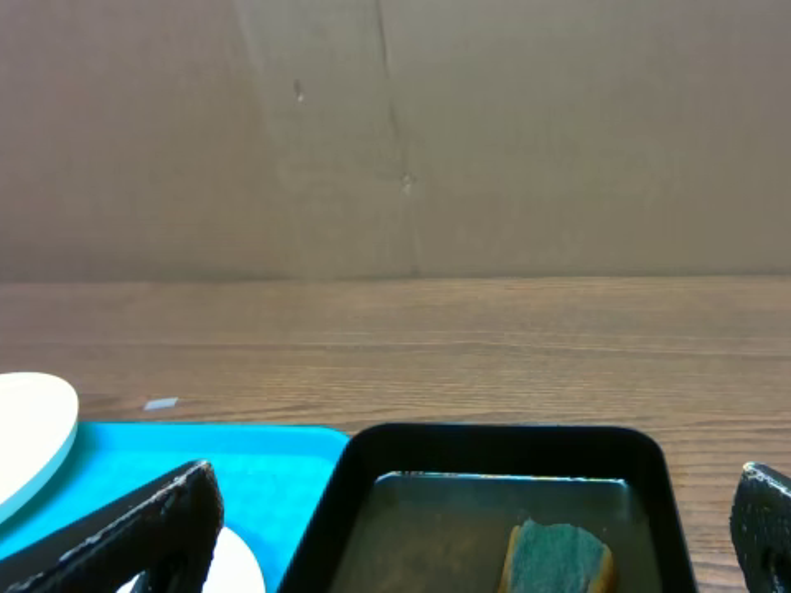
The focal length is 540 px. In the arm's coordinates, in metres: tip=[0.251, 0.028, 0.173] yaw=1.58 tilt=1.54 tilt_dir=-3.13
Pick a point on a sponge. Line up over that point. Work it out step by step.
Sponge: pixel (557, 555)
Where the gripper would land: below the picture
Gap right in the picture ≈ 0.029 m
Gap up in the picture ≈ 0.105 m
Picture right, in the arm's axes = (cos(yaw), sin(yaw)) = (cos(1.58), sin(1.58)) = (-0.009, 1.000)
Picture up, in the arm's axes = (-sin(yaw), cos(yaw)) = (-1.000, -0.009)
Move = gap right * picture right + gap up * picture up = 0.029 * (-0.009, 1.000) + 0.105 * (-1.000, -0.009) = (-0.105, 0.028) m
Target = tip + move = (0.251, 0.028) + (-0.105, 0.028) = (0.146, 0.056) m
Length of the move = sqrt((-0.105)^2 + 0.028^2) = 0.109 m
Lined up to begin with (within 0.02 m)? 0.109 >= 0.02, so no
